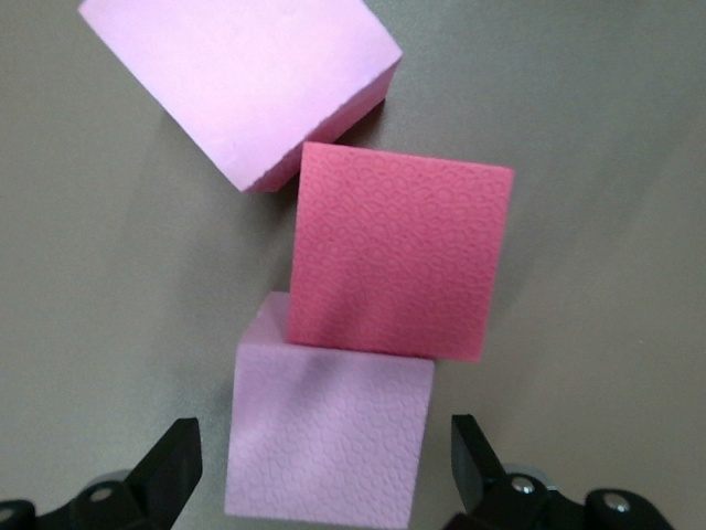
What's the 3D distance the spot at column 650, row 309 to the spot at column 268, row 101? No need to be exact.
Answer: 18 centimeters
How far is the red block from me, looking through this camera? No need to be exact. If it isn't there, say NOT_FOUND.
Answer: 12 centimeters
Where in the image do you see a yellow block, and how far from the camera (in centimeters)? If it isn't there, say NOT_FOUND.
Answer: NOT_FOUND
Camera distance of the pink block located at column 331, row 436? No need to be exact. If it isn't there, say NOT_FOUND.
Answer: 13 centimeters
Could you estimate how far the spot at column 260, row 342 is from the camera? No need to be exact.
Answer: 13 centimeters
